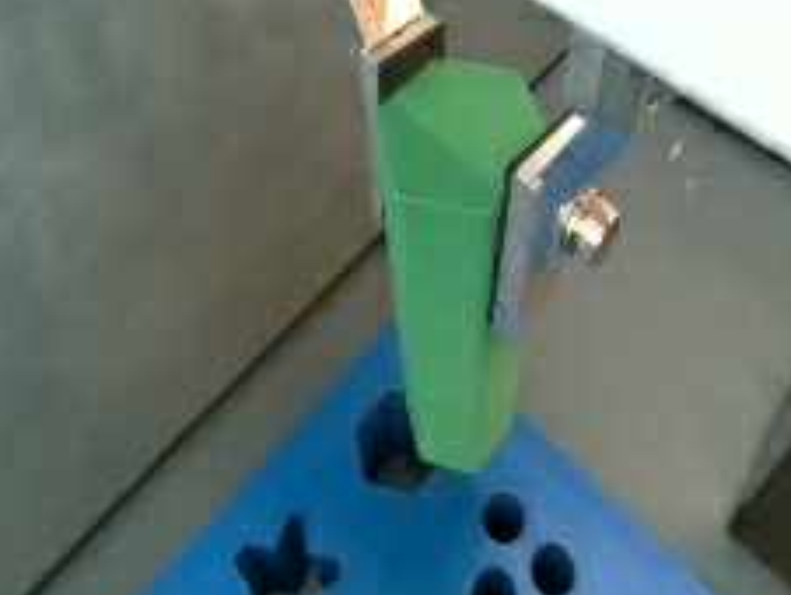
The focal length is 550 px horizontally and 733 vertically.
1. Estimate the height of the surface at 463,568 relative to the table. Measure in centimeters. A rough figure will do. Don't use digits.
five centimetres
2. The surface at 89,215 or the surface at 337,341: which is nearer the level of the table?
the surface at 337,341
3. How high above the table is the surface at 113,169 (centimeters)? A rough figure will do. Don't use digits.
nine centimetres
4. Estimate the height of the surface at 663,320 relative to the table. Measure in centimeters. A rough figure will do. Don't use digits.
zero centimetres
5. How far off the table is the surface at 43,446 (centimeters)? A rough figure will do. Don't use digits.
four centimetres
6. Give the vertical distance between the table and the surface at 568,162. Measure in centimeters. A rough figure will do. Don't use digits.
twenty centimetres
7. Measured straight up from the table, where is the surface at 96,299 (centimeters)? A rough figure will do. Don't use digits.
six centimetres
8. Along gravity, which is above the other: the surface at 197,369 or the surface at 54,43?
the surface at 54,43
